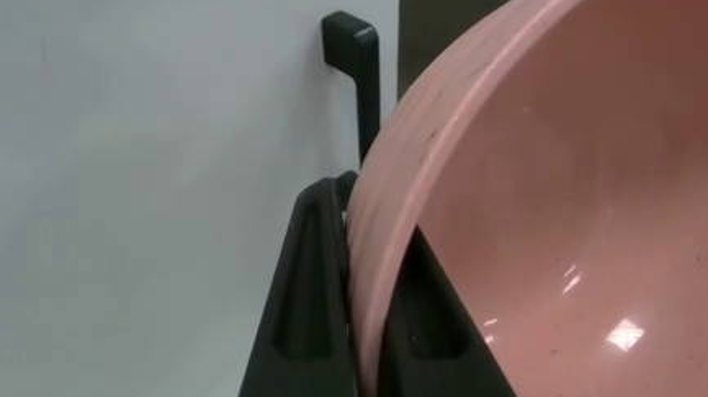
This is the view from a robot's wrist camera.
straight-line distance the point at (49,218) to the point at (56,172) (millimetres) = 17
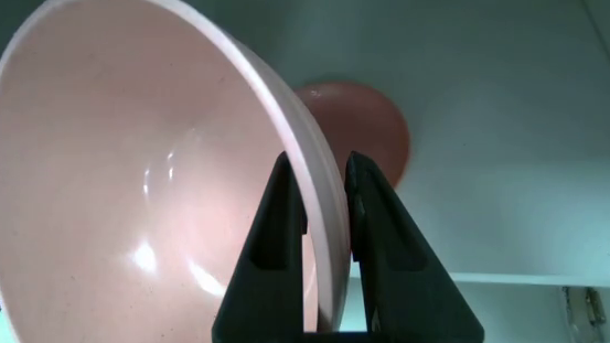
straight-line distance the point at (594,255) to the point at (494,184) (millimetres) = 68
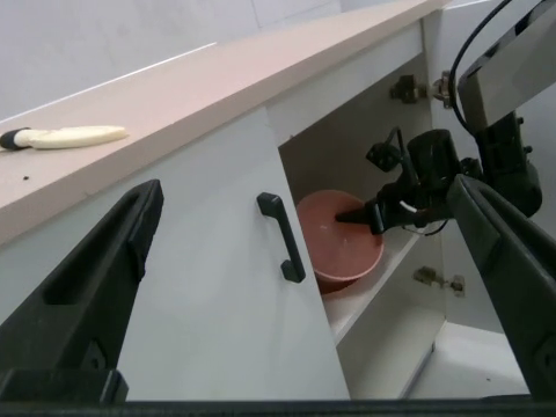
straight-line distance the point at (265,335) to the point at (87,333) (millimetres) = 327
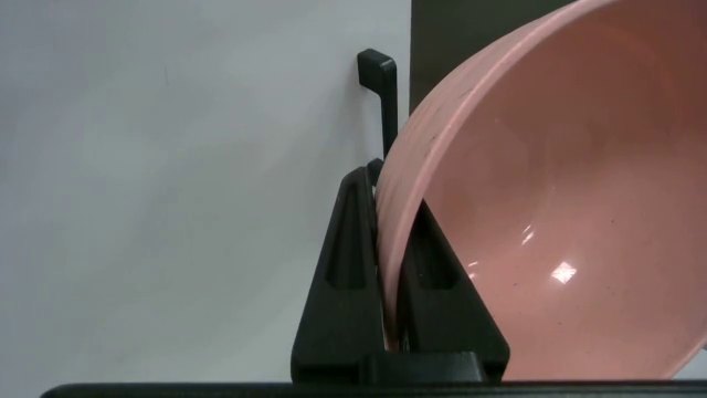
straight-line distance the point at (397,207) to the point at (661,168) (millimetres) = 134
